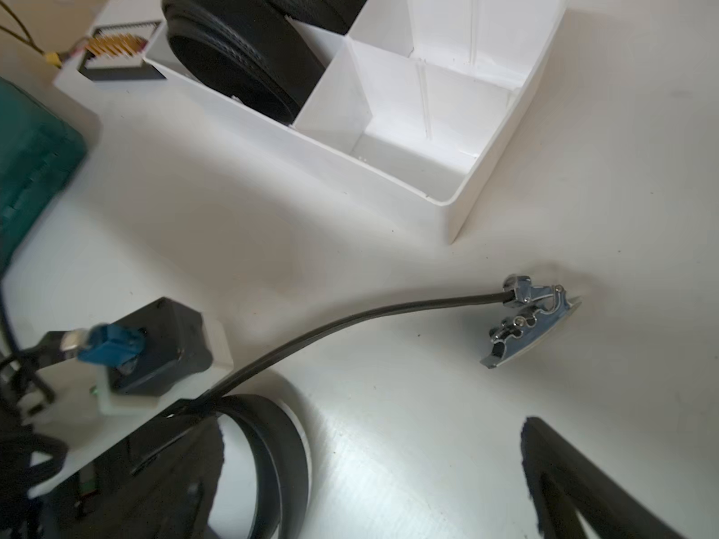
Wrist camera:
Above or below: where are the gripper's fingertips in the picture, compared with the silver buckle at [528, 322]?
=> below
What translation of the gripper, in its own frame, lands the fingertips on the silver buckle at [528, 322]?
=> right: 114 millimetres, down: 40 millimetres, forward: 113 millimetres
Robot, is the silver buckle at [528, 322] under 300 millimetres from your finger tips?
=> yes
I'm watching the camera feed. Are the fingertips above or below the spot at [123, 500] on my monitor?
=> above
